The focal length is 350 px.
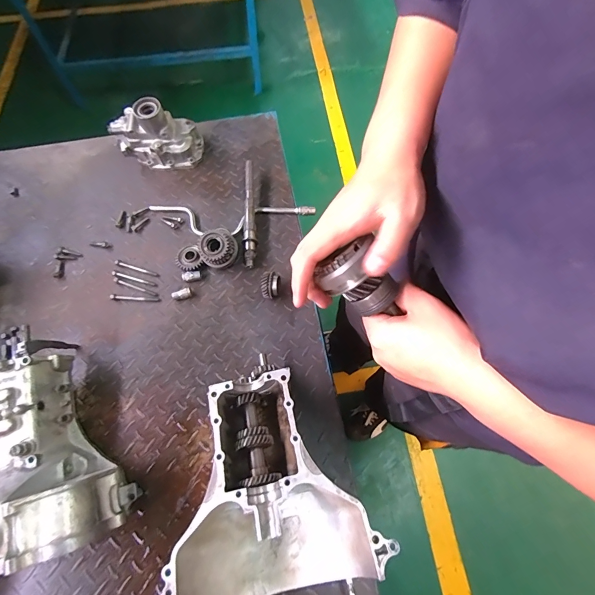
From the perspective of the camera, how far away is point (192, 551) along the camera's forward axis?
1.578 ft

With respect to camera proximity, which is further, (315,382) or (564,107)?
(315,382)

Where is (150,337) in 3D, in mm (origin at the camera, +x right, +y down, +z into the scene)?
(-302, 83, 715)

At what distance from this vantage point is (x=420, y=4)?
349 millimetres

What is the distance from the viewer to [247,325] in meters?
0.722

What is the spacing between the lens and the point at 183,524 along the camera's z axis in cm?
57.4

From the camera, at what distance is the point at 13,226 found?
837mm

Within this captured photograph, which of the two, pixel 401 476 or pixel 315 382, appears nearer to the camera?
pixel 315 382

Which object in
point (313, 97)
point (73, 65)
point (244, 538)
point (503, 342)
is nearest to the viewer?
point (503, 342)

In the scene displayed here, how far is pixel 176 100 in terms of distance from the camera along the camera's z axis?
198.2 cm

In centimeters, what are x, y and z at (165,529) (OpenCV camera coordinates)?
(-21.8, 38.4, 57.6)

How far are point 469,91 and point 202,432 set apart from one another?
2.066 feet

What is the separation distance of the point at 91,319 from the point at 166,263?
7.65 inches

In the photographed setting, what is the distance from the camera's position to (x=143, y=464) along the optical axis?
61.8 cm

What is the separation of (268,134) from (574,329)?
92.0 centimetres

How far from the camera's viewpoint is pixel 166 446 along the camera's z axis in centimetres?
62.9

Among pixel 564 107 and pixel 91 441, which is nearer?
pixel 564 107

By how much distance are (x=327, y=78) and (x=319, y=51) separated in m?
0.250

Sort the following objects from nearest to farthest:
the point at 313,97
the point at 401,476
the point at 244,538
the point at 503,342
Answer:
the point at 503,342 → the point at 244,538 → the point at 401,476 → the point at 313,97

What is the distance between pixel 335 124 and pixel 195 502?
6.269 feet

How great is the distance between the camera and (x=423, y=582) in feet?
3.587

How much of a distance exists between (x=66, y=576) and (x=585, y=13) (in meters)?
0.868

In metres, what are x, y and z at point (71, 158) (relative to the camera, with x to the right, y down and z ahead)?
(-0.606, -0.374, 0.932)
